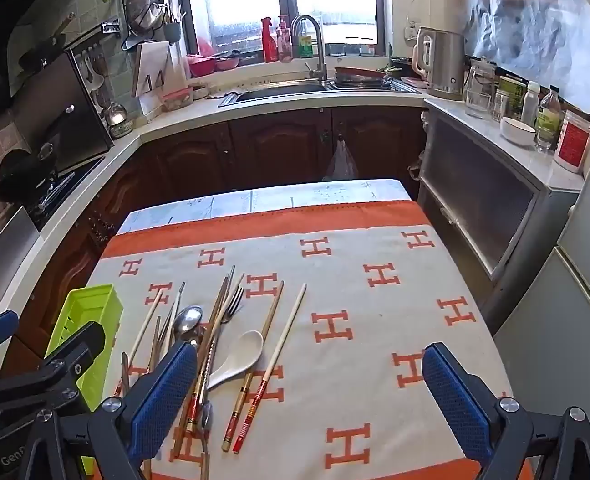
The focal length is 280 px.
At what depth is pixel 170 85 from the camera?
1148mm

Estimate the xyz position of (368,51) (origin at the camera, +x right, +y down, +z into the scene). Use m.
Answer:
(0.383, -1.058, 1.255)

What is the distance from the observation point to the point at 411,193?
45.20 inches

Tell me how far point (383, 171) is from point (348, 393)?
0.98 meters

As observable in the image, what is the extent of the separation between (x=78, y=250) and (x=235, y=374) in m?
0.58

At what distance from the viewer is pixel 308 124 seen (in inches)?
37.53

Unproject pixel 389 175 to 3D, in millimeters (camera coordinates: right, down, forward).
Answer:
(387, -273, 1094)

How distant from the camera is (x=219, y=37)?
123.3 cm

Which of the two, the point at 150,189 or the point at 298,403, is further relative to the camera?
the point at 150,189

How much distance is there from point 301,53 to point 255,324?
4.641 feet

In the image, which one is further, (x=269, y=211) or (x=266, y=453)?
(x=269, y=211)

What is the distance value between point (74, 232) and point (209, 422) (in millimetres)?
603

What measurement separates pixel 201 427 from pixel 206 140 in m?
0.94

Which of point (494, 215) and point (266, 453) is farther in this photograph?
point (494, 215)

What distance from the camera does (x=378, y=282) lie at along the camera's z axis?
38.2 cm

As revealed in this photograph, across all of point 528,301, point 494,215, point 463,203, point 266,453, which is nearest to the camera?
point 266,453

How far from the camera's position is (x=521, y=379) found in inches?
18.99

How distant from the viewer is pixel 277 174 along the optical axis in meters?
1.07

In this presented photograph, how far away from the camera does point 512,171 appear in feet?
1.65

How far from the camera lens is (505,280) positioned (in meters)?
0.58

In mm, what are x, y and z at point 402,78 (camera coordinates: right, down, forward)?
(502, -800, 1119)

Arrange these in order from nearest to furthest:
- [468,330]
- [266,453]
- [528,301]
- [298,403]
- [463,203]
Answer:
[266,453]
[298,403]
[468,330]
[528,301]
[463,203]

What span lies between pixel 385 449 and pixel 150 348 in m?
0.33
